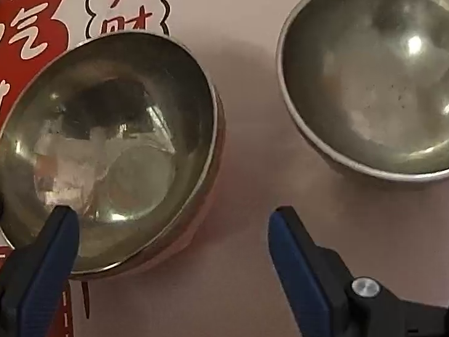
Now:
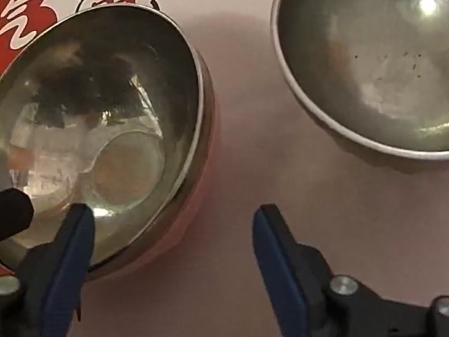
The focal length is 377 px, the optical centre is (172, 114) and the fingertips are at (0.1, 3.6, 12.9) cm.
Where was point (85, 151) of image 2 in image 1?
[100, 161]
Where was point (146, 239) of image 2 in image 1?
[159, 243]
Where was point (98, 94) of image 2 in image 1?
[114, 110]
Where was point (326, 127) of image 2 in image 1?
[319, 150]
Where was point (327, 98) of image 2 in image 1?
[321, 124]
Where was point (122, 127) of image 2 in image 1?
[134, 140]
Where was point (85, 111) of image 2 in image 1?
[101, 125]
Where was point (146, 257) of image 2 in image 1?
[156, 260]
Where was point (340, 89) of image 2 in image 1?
[333, 116]
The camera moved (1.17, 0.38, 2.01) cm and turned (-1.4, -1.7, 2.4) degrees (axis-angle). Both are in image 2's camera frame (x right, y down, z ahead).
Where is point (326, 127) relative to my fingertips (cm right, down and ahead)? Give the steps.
Match in image 1: (319, 150)
Lens distortion: too large to triangulate
Estimated depth ≈ 11.4 cm
Right of the camera ≈ 4.9 cm
Down from the camera ≈ 0.4 cm
From the fingertips = (right, down, depth) − fingertips = (4.9, 0.4, 11.4) − (0.1, 3.6, 12.9) = (4.8, -3.2, -1.5) cm
If I closed now, would that point be between the fingertips? no
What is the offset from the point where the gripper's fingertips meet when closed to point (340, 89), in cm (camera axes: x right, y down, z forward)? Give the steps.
Match in image 1: (333, 116)
Lens distortion: too large to triangulate
Estimated depth ≈ 13.9 cm
Right of the camera ≈ 6.7 cm
Down from the camera ≈ -1.0 cm
From the fingertips = (right, down, depth) − fingertips = (6.7, -1.0, 13.9) − (0.1, 3.6, 12.9) = (6.6, -4.6, 1.0) cm
If I closed now, would that point be between the fingertips? no
